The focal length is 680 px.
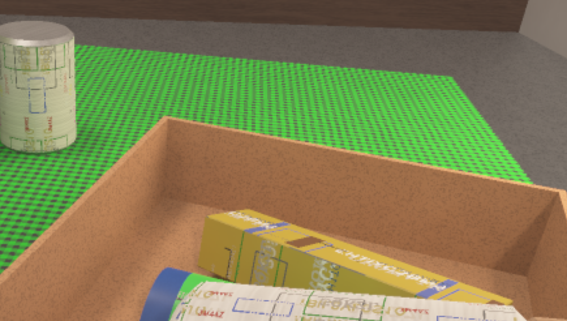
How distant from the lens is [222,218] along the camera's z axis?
46.5 centimetres

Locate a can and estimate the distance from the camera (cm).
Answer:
(35,86), 59.6 cm

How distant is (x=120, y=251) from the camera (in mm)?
495

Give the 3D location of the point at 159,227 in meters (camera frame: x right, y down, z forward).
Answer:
(-0.098, 0.053, 0.533)

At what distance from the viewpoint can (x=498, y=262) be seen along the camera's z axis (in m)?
0.542

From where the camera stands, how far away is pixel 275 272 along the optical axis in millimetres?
435

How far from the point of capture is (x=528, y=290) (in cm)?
52.5

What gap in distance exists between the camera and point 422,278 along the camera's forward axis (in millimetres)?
415

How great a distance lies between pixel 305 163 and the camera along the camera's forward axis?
541 mm

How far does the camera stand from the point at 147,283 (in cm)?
46.4
